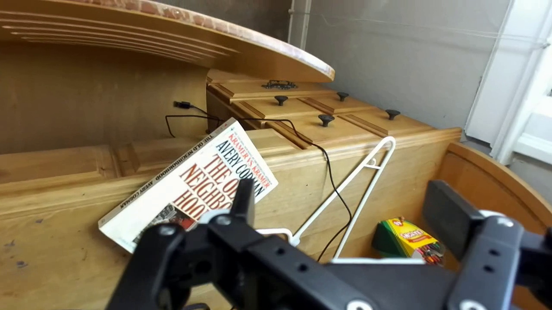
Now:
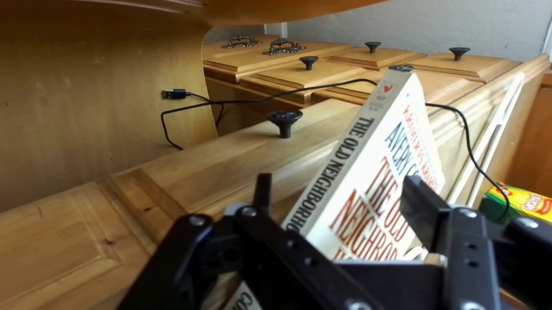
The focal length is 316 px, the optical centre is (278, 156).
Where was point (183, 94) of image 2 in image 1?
[188, 105]
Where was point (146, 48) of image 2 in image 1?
[168, 73]
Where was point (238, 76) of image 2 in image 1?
[231, 100]
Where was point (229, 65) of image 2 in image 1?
[229, 91]
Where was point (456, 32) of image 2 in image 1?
[410, 97]
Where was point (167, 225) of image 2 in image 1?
[129, 168]
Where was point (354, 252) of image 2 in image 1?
[200, 197]
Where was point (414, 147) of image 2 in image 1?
[242, 155]
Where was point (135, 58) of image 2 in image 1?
[160, 78]
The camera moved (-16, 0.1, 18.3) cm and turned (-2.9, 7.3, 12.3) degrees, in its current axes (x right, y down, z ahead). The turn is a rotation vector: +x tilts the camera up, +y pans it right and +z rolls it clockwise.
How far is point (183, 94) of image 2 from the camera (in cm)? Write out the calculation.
Same point in image 1: (188, 105)
Lens distortion: small
Without the rotation = (188, 105) rotated by (2.9, -7.3, -12.3) degrees = (131, 112)
Shift in x = 131 - 183 = -52 px
Pixels from centre = 131 - 278 = -147 px
Depth = (focal length * move right - pixels from centre * move ahead) / shift = (316 * (-16) - (-147) * 18.3) / (-52) = (-5056 - (-2690.1)) / (-52) = -2365.9 / (-52) = 45.5 cm
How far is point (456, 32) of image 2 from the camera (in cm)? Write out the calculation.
Same point in image 1: (410, 97)
Lens distortion: small
Without the rotation = (410, 97) rotated by (2.9, -7.3, -12.3) degrees = (350, 61)
Shift in x = 350 - 456 = -106 px
Pixels from centre = 350 - 278 = 72 px
Depth = (focal length * move right - pixels from centre * move ahead) / shift = (316 * (-16) - 72 * 18.3) / (-106) = (-5056 - 1317.6) / (-106) = -6373.6 / (-106) = 60.1 cm
